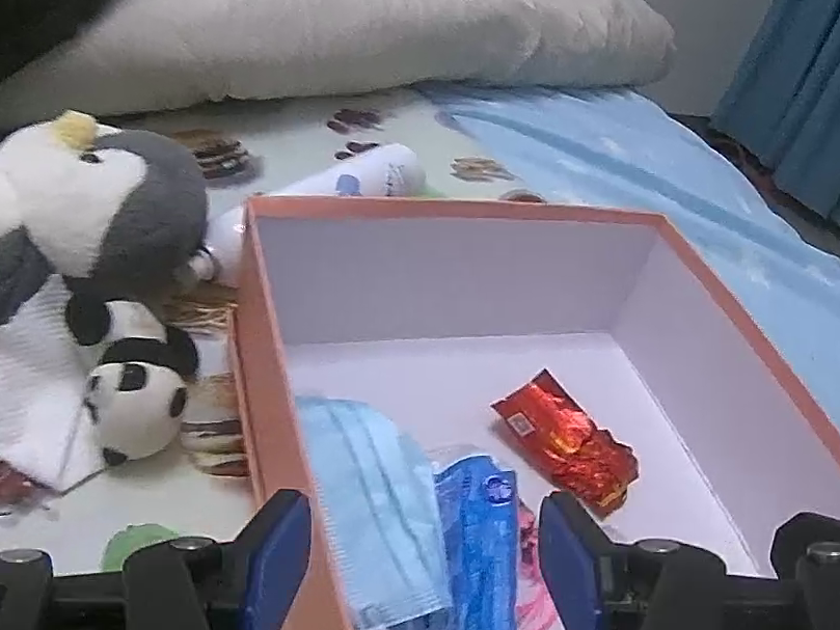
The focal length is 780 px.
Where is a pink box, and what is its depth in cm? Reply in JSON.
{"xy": [425, 310], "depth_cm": 54.9}
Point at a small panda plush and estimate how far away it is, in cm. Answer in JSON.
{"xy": [147, 362], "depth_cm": 42.6}
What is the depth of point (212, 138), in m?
0.701
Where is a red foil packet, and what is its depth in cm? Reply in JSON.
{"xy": [540, 413], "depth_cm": 51.0}
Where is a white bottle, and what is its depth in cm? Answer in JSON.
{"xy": [389, 170], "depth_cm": 63.7}
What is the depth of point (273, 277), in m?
0.487
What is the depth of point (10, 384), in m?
0.413
